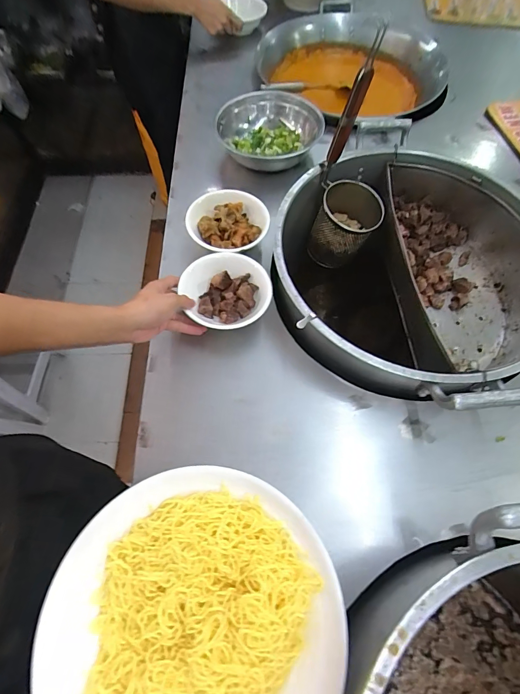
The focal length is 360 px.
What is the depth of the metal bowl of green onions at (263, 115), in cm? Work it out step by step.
Edge pixels: (215, 131), (324, 131)
Actual size ~ 23.4 cm
Size in the image = 324 - 215 = 109 px
Depth = focal length * actual size / size in the image = 360 * 23.4 / 109 = 77.3 cm
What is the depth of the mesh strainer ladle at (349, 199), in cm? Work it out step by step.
Edge pixels: (384, 24), (338, 268)
Actual size ~ 43.9 cm
Size in the image = sqrt((384 - 338)**2 + (268 - 24)**2) = 248 px
Depth = focal length * actual size / size in the image = 360 * 43.9 / 248 = 63.7 cm
